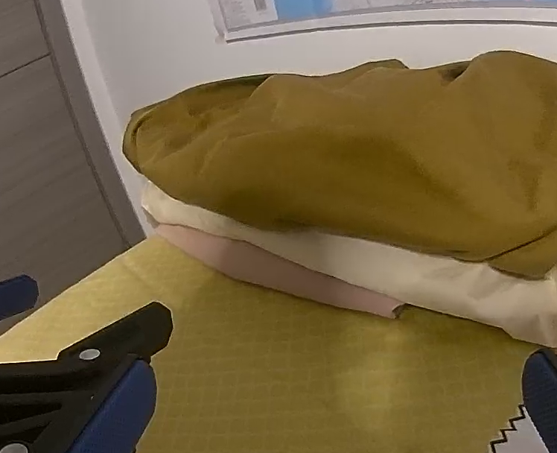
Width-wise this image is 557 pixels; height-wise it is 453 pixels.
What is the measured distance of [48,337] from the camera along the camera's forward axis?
35.6cm

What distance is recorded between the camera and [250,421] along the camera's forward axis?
0.782 feet

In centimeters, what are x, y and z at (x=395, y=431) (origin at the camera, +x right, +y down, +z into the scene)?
(5.6, 10.3, 20.9)

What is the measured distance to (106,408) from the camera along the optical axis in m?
0.082

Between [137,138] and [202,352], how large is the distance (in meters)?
0.277

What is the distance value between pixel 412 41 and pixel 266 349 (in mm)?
355

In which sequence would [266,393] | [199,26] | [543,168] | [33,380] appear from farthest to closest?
[199,26], [266,393], [543,168], [33,380]

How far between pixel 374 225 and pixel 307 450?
4.84 inches

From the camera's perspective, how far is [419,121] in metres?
0.229

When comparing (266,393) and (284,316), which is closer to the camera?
(266,393)

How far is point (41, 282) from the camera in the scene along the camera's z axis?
134.3 centimetres

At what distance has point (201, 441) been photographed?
0.231 metres

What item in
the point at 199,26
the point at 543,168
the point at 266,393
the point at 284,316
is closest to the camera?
the point at 543,168

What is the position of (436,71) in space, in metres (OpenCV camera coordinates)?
(0.103, -0.104, 0.282)

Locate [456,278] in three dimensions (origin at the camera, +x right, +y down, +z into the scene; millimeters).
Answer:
(96, 28, 236)

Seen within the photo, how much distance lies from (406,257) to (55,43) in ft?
4.199

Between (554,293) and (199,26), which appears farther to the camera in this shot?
(199,26)

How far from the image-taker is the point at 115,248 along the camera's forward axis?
4.917 ft

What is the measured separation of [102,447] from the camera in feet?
0.256

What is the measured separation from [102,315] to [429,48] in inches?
16.00

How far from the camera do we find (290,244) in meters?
0.293

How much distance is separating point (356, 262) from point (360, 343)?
49 millimetres

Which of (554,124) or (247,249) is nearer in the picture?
(554,124)
